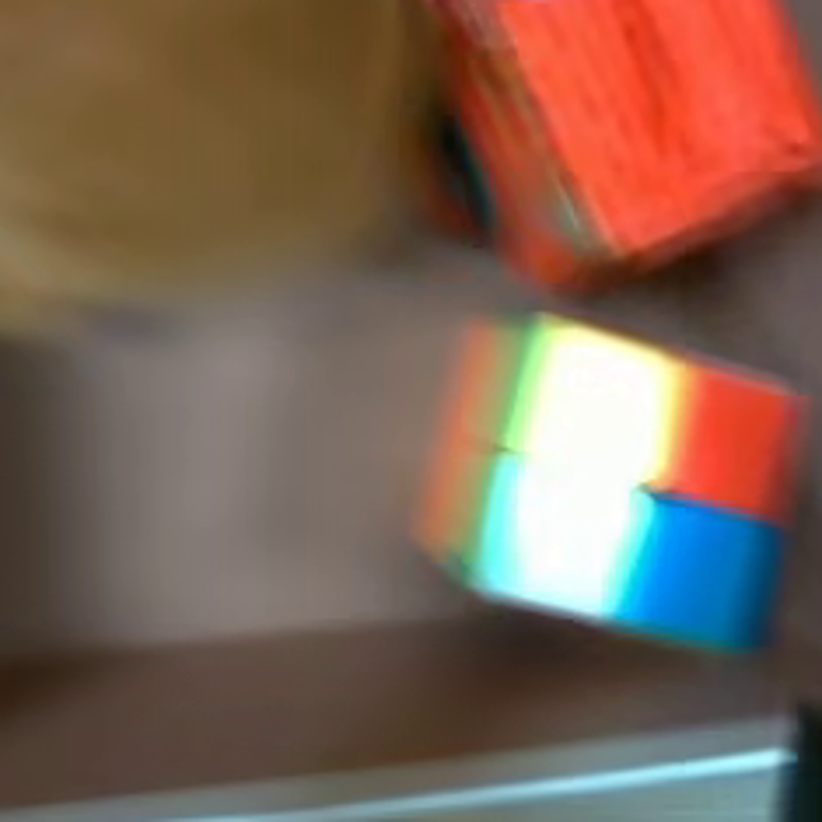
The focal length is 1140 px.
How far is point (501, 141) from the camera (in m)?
0.202
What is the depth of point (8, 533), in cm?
23.5
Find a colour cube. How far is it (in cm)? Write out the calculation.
Location: (617, 445)
Edges: (582, 617), (649, 349)
Size in the image = √((649 - 582)² + (617 - 349)²) = 276 px
True size ≈ 4.9 cm
Depth = focal length × true size / size in the image = 1140 × 4.9 / 276 = 20.2 cm
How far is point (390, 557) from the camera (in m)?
0.247
